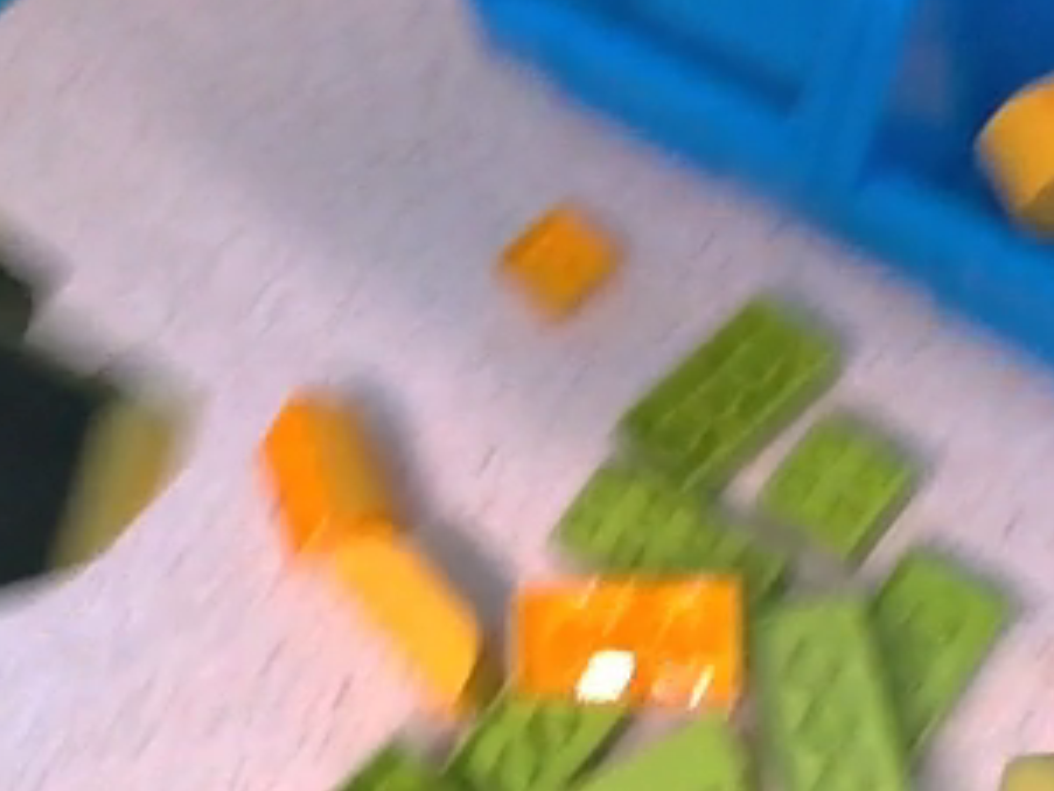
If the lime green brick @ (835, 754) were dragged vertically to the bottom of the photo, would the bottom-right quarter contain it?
yes
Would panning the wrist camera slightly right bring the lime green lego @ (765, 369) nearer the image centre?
yes
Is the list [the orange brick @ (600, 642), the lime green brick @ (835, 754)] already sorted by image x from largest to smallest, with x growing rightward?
no
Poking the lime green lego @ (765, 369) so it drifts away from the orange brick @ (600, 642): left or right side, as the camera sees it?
left
